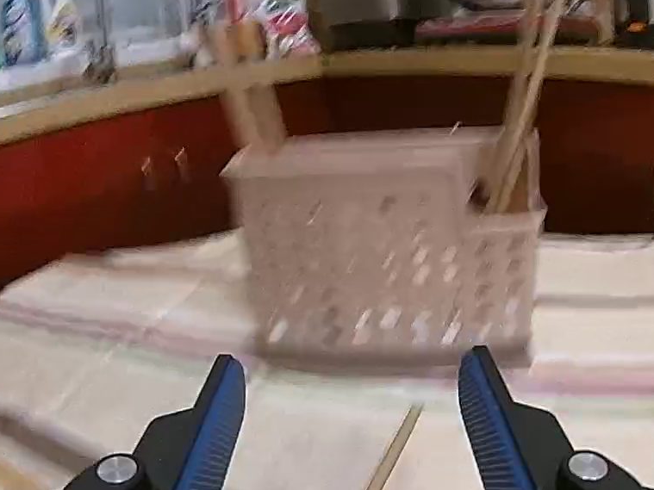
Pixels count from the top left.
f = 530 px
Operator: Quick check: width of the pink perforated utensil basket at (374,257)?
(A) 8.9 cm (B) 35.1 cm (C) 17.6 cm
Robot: C
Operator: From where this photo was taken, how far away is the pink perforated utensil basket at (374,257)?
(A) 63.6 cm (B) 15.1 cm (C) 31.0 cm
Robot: C
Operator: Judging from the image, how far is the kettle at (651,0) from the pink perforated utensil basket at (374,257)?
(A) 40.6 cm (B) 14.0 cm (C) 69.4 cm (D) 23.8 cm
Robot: C
